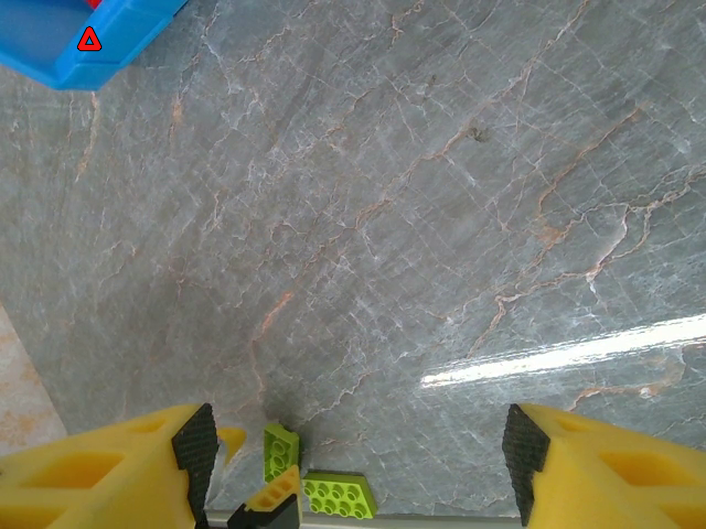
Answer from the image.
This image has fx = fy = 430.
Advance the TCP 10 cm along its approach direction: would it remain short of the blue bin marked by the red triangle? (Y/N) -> Y
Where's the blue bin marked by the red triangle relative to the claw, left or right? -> left
